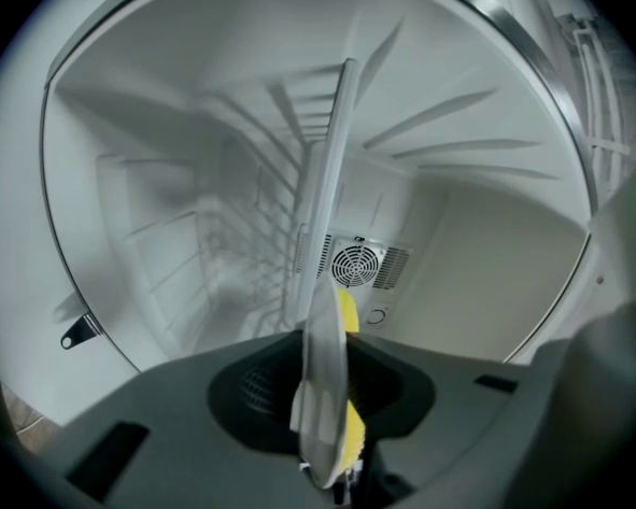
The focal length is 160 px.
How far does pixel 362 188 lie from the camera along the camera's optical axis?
0.208 meters

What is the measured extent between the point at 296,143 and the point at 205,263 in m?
0.221

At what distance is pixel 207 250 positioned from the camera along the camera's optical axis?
22.6 centimetres

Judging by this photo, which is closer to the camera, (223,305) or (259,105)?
(259,105)

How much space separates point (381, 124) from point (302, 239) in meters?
0.177

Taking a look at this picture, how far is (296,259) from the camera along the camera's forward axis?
255 millimetres

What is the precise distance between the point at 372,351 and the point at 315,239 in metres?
0.061

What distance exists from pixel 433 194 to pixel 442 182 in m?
0.023

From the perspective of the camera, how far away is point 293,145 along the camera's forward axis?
0.591 ft

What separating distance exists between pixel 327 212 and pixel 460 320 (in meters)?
0.236

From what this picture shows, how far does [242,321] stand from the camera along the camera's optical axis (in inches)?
11.57

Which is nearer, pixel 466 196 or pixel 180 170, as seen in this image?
pixel 180 170

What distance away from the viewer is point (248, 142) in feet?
0.577

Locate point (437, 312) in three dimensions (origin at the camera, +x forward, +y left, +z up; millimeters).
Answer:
(208, -182, -90)

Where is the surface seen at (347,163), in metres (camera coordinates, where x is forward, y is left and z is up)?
(0.192, -0.038, 0.119)

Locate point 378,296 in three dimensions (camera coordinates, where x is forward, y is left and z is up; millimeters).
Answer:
(292, -114, -80)

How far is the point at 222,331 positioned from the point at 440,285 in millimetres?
382

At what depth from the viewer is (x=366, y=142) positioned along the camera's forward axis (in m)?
0.143

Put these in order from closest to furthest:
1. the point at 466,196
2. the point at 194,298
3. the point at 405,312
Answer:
the point at 466,196, the point at 194,298, the point at 405,312

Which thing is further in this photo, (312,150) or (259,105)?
(312,150)

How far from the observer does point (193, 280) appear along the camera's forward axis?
0.676 ft

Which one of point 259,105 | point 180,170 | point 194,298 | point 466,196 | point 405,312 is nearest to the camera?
point 259,105

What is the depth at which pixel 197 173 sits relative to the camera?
16.3cm
